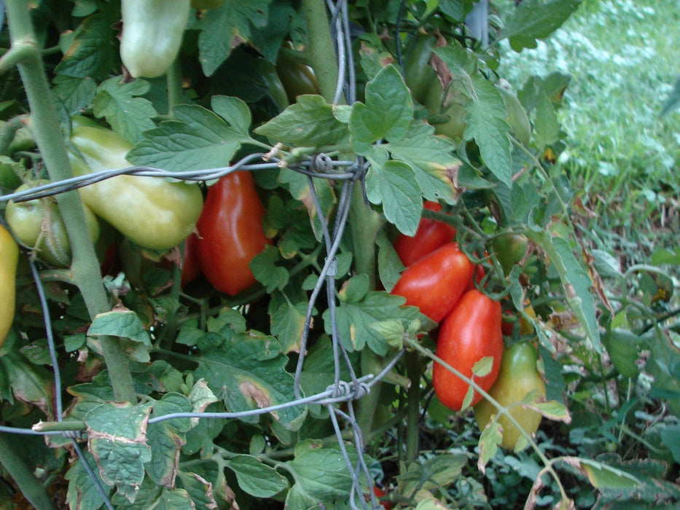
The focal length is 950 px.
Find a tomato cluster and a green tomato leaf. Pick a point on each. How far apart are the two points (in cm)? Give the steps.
Tomato cluster: pixel (466, 328), depth ~ 61.3 cm
Green tomato leaf: pixel (189, 142), depth ~ 55.7 cm
Difference across the image ~ 20.5 cm
Depth difference = 61.3 - 55.7 = 5.6 cm
Distance = sqrt(difference across the image**2 + depth difference**2) = sqrt(20.5**2 + 5.6**2) = 21.3 cm
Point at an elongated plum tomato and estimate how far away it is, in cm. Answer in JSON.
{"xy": [467, 347], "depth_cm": 61.1}
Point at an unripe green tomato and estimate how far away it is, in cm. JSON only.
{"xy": [133, 194], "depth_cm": 54.9}
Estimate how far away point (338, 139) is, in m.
0.543
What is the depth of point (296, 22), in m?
0.618
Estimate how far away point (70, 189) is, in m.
0.530
